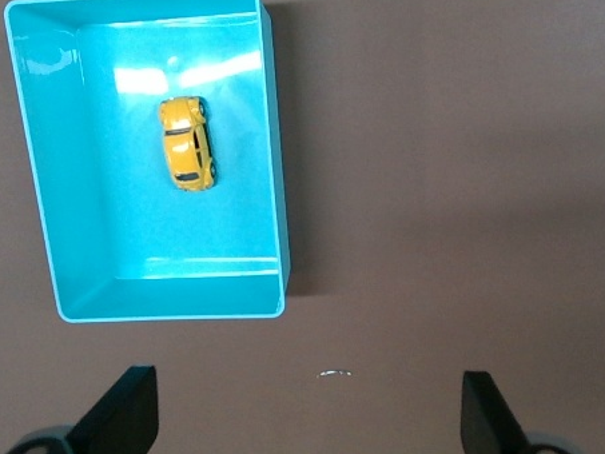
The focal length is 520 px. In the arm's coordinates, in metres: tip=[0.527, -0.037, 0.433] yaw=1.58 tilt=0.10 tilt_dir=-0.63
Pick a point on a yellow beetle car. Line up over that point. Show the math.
Yellow beetle car: pixel (188, 162)
Where the gripper would land: (357, 194)
Error right in the picture ≈ -0.180 m
Error up in the picture ≈ 0.044 m
Picture right, in the arm's axes = (cos(yaw), sin(yaw)) = (cos(1.58), sin(1.58)) = (-0.009, 1.000)
Picture up, in the arm's axes = (-sin(yaw), cos(yaw)) = (-1.000, -0.009)
Move = error right * picture right + error up * picture up = -0.180 * (-0.009, 1.000) + 0.044 * (-1.000, -0.009) = (-0.042, -0.180) m
New position = tip + move = (0.527, -0.037) + (-0.042, -0.180) = (0.485, -0.217) m
Length of the move = sqrt((-0.042)^2 + (-0.180)^2) = 0.185 m
Already lined up (within 0.02 m)? 0.185 >= 0.02, so no
